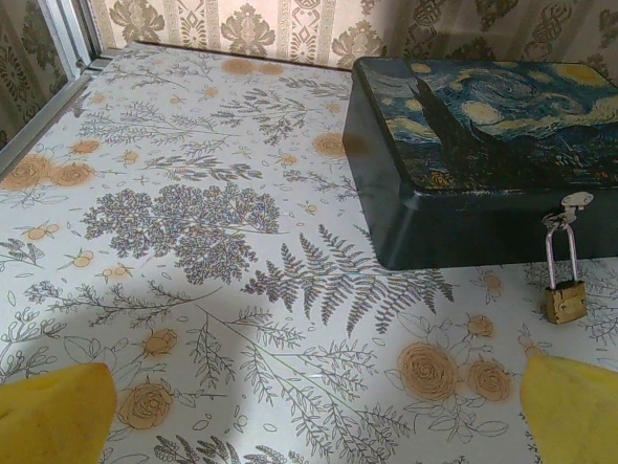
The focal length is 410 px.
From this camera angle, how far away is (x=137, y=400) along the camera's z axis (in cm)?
23.9

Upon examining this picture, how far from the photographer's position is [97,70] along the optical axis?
510mm

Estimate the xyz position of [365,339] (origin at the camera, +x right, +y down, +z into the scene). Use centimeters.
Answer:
(3.8, 7.3, 27.8)

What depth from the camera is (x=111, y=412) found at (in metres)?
0.095

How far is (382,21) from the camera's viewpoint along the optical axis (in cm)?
48.5

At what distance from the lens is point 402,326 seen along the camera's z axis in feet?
0.944

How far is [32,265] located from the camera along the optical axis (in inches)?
11.53

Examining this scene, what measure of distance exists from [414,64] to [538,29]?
0.732ft

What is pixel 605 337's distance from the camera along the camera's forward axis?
0.970ft

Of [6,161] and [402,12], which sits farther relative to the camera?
[402,12]

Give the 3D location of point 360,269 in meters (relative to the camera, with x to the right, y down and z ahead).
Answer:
(0.040, 0.029, 0.317)

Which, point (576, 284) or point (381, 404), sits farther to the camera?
point (576, 284)

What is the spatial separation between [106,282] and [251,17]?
1.224ft

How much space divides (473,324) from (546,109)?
189mm

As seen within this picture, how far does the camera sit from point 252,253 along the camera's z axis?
317 mm

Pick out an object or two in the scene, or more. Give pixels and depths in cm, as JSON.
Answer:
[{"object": "small brass padlock", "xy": [565, 299], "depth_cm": 29.0}, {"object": "dark blue painted box", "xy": [494, 136], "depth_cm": 30.1}]

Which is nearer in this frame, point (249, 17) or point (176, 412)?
point (176, 412)

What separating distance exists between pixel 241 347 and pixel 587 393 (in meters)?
0.221
